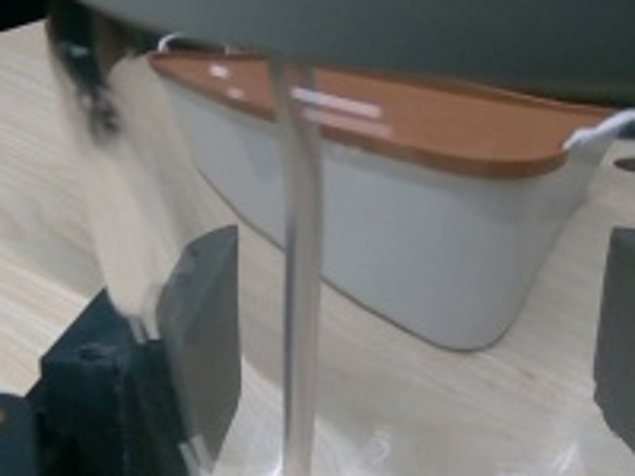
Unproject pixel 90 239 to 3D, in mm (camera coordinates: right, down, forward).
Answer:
(-115, 1, 356)

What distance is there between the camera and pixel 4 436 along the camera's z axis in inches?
2.54

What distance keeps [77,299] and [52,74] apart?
0.950 feet

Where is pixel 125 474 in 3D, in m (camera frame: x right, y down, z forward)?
(-0.020, 0.025, 0.074)

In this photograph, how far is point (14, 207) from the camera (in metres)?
0.38

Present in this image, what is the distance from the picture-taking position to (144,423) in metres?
0.08

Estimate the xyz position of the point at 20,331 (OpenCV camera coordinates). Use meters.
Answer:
(-0.126, 0.040, 0.300)

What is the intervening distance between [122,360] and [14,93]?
1.636 ft

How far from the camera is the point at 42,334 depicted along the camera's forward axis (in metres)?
0.30

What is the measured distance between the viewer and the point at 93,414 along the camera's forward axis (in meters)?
0.07

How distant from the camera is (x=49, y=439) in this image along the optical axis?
7.3 cm

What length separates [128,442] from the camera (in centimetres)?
7.4

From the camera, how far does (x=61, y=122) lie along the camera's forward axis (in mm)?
473

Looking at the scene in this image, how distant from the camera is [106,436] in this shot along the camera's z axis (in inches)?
2.87
